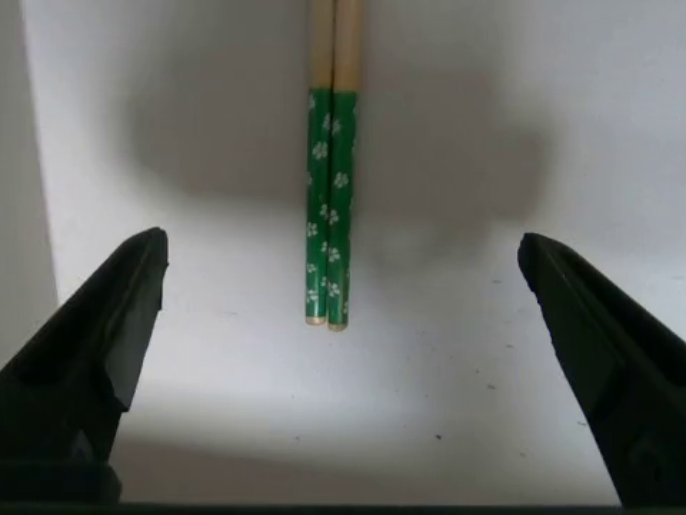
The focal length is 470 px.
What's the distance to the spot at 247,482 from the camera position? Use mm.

193 mm

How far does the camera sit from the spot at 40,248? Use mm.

153 mm

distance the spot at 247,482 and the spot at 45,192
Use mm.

138 mm

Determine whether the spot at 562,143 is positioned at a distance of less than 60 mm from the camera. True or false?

false

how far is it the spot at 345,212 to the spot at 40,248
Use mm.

105 mm

